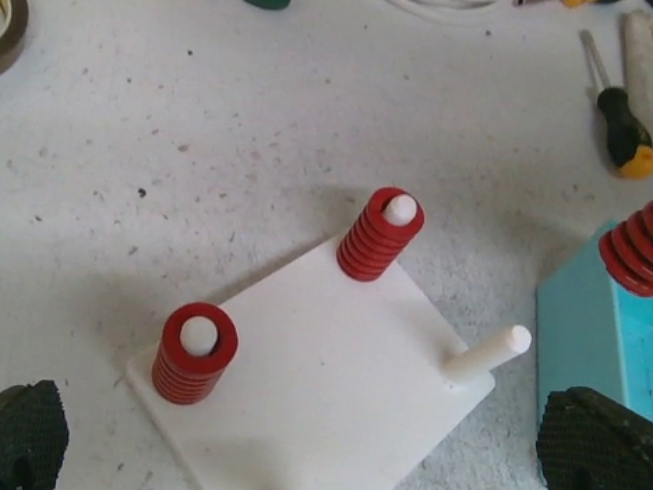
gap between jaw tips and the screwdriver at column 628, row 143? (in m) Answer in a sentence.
From the end effector fingertips to the screwdriver at column 628, row 143 it is 0.446 meters.
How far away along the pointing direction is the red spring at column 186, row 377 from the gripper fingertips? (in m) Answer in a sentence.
Moving straight along its axis, the tool tip reaches the level of the red spring at column 186, row 377 after 0.092 meters.
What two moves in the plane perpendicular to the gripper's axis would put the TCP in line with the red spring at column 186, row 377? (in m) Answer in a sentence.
To center the red spring at column 186, row 377 on the tool axis, the gripper moves 0.047 meters to the left and 0.071 meters down.
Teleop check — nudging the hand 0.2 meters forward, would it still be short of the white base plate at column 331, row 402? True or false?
false
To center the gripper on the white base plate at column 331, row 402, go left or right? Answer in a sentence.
Horizontally, the white base plate at column 331, row 402 is offset from the gripper to the right.
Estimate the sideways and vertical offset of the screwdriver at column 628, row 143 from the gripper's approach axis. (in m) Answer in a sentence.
To center the screwdriver at column 628, row 143 on the tool axis, the gripper moves 0.260 meters to the right and 0.056 meters down.
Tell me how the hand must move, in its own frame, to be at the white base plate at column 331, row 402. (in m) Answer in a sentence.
Using the gripper's own axes, the move from the fingertips to the white base plate at column 331, row 402 is 0.011 meters to the right, 0.123 meters down and 0.134 meters forward.
